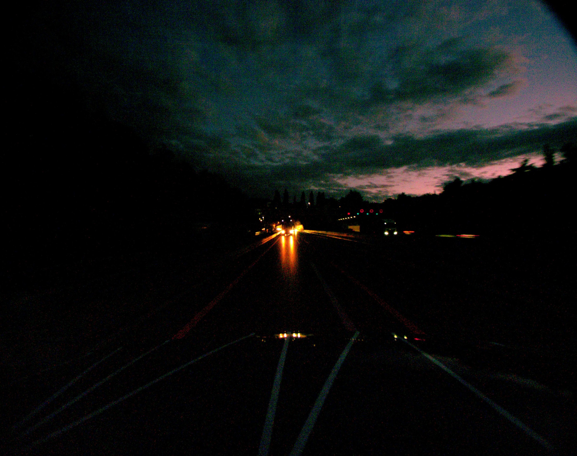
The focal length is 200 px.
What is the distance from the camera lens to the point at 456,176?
186ft

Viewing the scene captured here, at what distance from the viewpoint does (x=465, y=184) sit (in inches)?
2190

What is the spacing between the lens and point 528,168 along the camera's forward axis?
40117 mm

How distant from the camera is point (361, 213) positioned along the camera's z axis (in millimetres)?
76149

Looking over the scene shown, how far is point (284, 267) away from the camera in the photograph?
8.74m

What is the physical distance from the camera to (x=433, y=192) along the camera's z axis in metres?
67.0

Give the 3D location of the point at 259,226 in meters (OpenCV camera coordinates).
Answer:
(-7.82, -0.83, 53.14)

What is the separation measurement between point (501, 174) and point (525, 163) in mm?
6347

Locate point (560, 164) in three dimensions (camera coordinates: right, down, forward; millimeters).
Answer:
(43818, -10559, 32786)

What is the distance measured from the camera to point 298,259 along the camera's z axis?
432 inches

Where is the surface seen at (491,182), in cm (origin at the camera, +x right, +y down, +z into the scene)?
(5046, -1189, 5074)

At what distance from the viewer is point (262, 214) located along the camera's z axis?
76206mm

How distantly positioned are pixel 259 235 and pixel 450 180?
5588cm

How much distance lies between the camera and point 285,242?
75.7ft

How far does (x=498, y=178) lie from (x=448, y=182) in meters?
10.8
